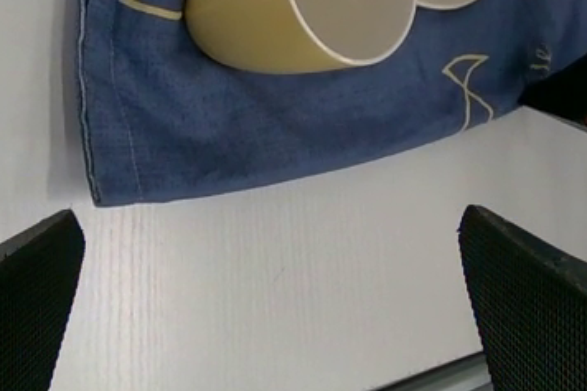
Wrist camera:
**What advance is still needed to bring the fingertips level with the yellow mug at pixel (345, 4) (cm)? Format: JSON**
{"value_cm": 16.7}

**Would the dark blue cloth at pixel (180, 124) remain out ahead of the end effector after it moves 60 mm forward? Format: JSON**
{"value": true}

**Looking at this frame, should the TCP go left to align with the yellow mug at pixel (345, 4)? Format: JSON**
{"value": false}

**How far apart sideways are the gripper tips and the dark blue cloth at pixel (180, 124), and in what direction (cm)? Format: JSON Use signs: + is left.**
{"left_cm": 4.6}

